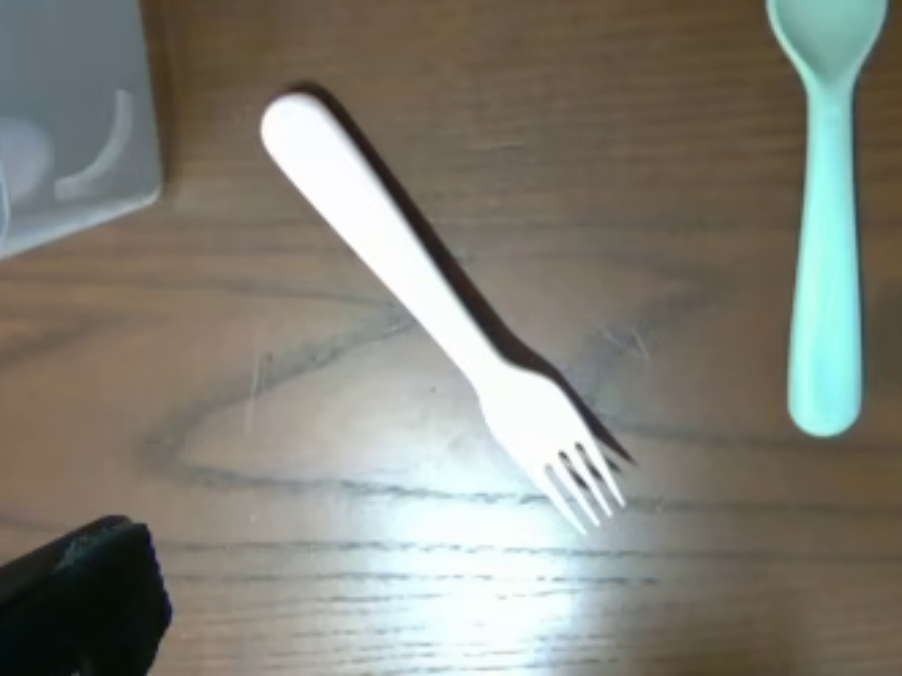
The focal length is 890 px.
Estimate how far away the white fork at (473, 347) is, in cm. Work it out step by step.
True span: about 16.4 cm
Edges: (270, 105), (611, 512)
Apparent span = sqrt((611 - 270)^2 + (512 - 105)^2) = 531 px
Distance = focal length * true span / apparent span = 890 * 16.4 / 531 = 27.5 cm
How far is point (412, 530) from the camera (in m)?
0.29
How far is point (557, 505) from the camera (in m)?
0.29
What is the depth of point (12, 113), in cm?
19.0
